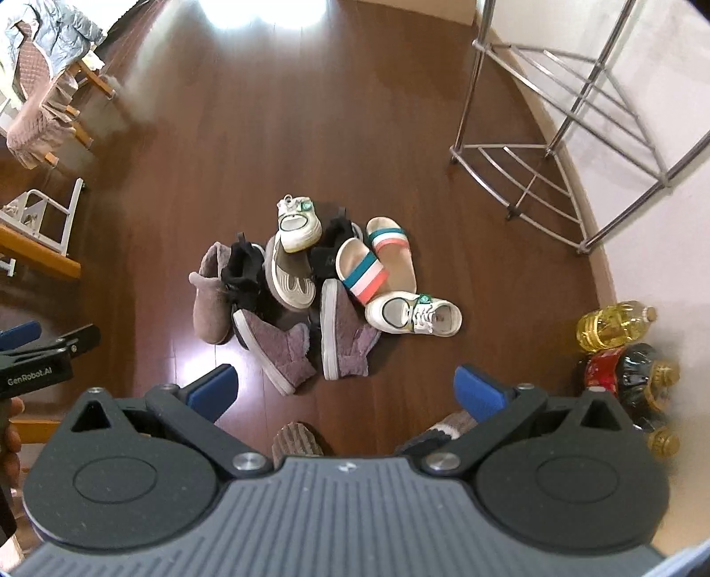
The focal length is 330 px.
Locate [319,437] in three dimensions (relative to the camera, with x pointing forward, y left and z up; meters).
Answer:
(0.781, 0.067, -0.383)

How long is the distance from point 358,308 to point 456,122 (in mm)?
714

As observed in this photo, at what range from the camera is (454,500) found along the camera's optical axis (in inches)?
1.78

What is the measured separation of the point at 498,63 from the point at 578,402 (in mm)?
690

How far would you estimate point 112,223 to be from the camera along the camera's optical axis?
1.033 m

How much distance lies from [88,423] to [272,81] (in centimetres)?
136.3

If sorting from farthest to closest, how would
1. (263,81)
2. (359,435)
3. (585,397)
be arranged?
(263,81) → (359,435) → (585,397)

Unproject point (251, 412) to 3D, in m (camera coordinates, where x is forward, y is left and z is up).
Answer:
(0.813, 0.251, -0.335)

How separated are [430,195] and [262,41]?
112.6cm

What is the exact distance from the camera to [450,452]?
0.060 meters

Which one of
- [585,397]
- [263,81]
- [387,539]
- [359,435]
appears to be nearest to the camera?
[387,539]

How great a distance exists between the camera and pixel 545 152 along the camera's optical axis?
0.893m

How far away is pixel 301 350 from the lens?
757 millimetres

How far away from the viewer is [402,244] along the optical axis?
0.826 metres

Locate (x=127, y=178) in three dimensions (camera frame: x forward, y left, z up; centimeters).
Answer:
(108.1, 88.4, 44.0)

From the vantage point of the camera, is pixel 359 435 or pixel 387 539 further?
pixel 359 435

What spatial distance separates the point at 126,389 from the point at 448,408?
97.5 centimetres

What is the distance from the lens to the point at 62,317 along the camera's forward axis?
968mm

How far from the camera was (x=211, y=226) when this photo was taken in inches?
37.99

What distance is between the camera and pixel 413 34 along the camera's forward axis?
1116mm

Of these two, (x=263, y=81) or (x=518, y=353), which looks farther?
(x=263, y=81)

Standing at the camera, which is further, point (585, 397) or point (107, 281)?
point (107, 281)

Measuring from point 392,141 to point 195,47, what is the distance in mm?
1286
